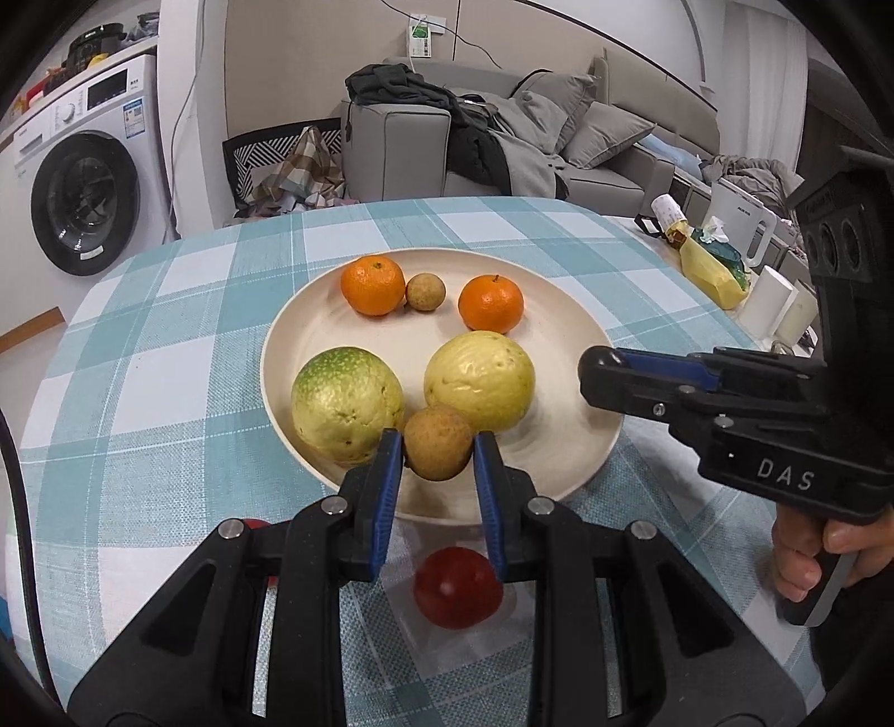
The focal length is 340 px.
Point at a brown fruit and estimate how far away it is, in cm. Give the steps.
Position in the image: (439, 442)
Edges: (429, 480), (444, 405)
Span in the image = √((444 - 429)² + (480 - 405)²) = 76 px
Real span ≈ 2.7 cm
Distance = focal length × real span / span in the image = 340 × 2.7 / 76 = 12.1 cm
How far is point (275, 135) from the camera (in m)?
1.107
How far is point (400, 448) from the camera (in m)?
0.113
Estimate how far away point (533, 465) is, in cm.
15.4
